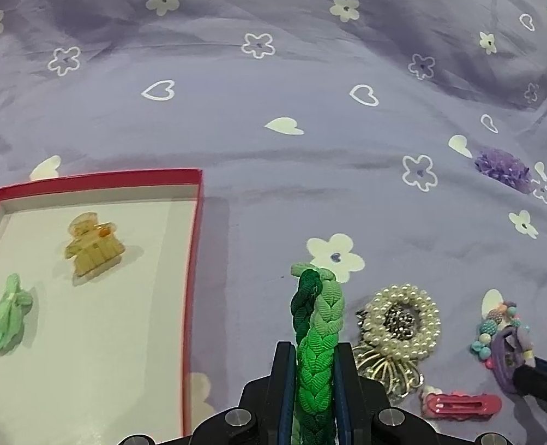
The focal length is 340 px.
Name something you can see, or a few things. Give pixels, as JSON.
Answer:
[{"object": "light green tie", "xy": [7, 317]}, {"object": "green braided hair band", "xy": [313, 345]}, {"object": "red-rimmed box", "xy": [196, 257]}]

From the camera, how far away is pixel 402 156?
31.9cm

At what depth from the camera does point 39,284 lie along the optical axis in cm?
20.4

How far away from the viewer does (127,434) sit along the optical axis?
145mm

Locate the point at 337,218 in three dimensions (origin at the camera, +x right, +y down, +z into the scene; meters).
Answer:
(0.051, -0.003, 0.268)

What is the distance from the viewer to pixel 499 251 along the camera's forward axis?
273 mm

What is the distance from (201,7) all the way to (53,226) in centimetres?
31.5

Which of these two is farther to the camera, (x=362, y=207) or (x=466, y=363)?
(x=362, y=207)

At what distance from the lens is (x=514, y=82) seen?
447 millimetres

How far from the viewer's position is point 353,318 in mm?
213

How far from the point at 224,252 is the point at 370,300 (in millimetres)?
107

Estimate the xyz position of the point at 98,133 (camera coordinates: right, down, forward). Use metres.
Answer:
(-0.177, -0.094, 0.301)

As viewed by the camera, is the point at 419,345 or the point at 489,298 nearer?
the point at 419,345

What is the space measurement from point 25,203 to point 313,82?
0.342m

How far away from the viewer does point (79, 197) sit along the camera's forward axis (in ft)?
0.841

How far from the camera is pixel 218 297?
0.212 metres

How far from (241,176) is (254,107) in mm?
99

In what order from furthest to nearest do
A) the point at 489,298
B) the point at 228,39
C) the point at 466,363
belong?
the point at 228,39
the point at 489,298
the point at 466,363
